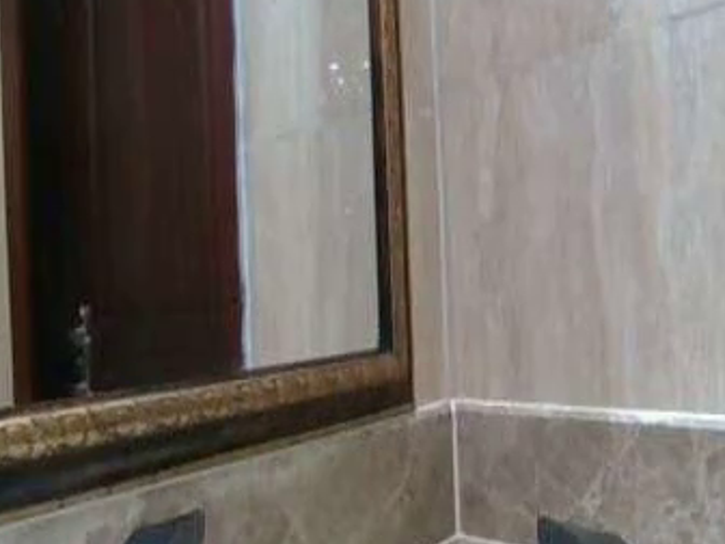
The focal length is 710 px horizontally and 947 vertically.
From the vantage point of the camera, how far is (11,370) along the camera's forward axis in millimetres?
1497

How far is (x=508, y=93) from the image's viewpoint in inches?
31.51

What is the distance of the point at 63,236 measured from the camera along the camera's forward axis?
5.077 ft

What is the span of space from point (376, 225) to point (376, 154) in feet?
0.18

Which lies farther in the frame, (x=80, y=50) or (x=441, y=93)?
(x=80, y=50)

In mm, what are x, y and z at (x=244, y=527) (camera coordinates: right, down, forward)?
(-99, 161, 581)

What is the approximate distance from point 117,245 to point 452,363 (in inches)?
34.10

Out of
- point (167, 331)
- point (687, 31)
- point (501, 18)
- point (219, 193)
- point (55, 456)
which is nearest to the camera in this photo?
point (55, 456)

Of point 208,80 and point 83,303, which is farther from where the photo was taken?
point 83,303

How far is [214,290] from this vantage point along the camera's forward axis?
3.618ft

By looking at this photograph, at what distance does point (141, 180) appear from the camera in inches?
54.24

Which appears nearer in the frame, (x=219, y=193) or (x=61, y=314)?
(x=219, y=193)

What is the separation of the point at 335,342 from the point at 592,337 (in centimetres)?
35.2

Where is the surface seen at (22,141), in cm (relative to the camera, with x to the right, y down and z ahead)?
(-74.8, -21.5, 152.3)

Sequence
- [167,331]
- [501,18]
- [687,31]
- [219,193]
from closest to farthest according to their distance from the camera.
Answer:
[687,31] → [501,18] → [219,193] → [167,331]

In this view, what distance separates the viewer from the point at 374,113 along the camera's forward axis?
745 mm

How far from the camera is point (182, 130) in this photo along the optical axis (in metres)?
1.28

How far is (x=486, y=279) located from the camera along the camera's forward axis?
81.3cm

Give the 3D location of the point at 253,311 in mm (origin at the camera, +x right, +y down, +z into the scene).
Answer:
(-163, 45, 1042)

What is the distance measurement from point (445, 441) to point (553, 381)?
13.3cm

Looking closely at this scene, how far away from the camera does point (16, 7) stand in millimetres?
1536

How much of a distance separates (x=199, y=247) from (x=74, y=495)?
0.77m
